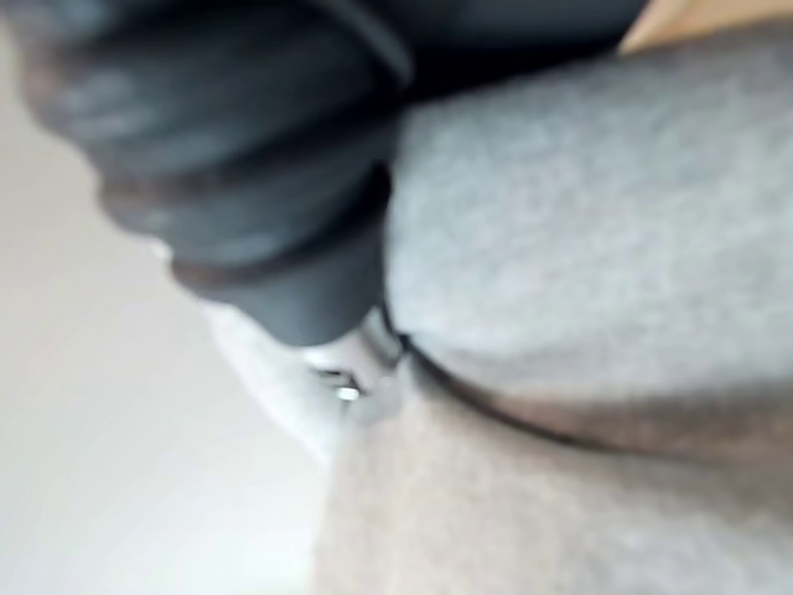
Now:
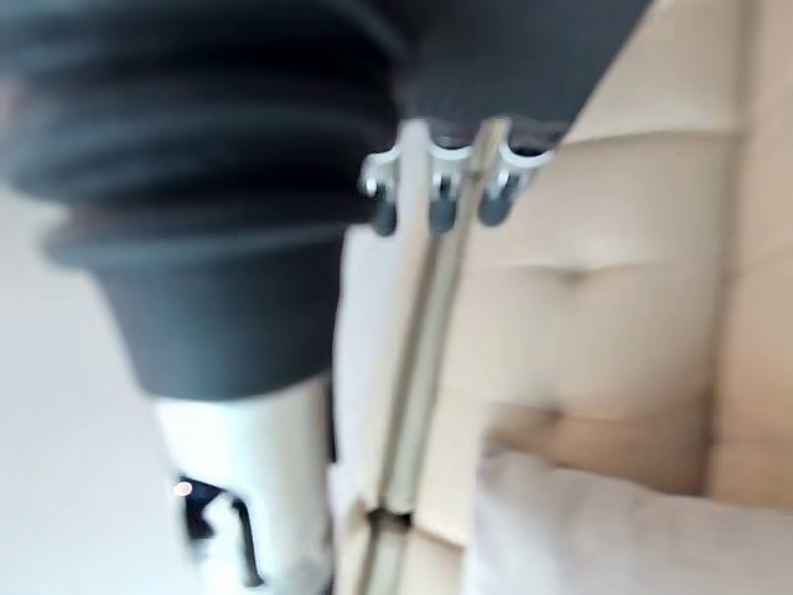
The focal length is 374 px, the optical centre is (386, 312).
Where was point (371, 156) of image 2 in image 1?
moved
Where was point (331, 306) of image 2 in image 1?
on the gripper
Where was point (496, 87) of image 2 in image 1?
moved
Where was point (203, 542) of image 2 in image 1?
moved
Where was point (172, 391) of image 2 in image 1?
moved
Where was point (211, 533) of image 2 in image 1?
moved
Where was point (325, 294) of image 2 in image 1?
on the gripper
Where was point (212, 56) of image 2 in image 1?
on the gripper
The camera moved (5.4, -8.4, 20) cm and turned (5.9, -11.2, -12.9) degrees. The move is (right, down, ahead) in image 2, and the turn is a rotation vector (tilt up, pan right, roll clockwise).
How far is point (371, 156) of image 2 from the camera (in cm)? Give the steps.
In image 1: it moved, so can't triangulate
Depth by eye ~ 7.4 cm
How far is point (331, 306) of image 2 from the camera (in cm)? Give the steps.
In image 1: it moves with the camera, so can't triangulate
Depth by eye ~ 8.9 cm
